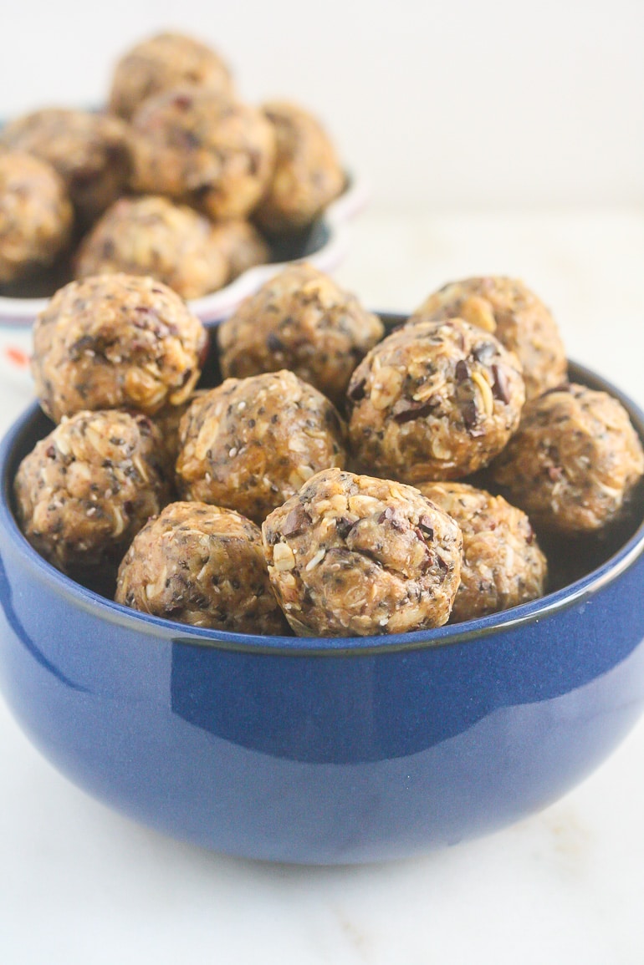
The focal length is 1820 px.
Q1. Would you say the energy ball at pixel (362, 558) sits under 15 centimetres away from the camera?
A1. No

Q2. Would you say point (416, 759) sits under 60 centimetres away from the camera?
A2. Yes

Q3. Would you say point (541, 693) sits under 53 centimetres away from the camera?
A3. Yes

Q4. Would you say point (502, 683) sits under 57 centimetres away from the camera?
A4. Yes

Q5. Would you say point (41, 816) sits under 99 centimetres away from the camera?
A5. Yes

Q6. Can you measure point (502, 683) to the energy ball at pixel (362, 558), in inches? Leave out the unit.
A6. 1.4

